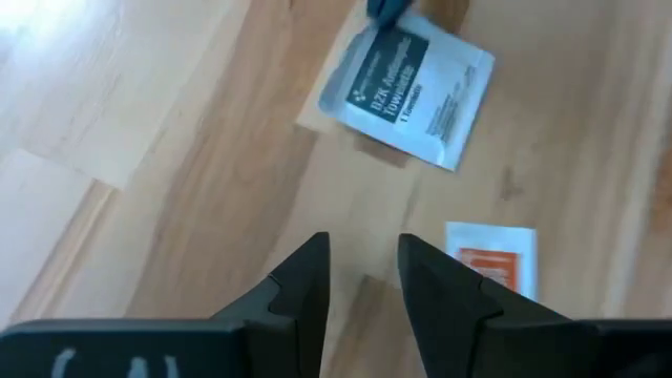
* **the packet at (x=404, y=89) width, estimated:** 5.4 cm.
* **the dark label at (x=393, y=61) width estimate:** 2.0 cm.
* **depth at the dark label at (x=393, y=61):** 12.9 cm.
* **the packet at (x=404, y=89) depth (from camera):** 12.7 cm.
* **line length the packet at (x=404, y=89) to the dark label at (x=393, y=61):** 1.2 cm.
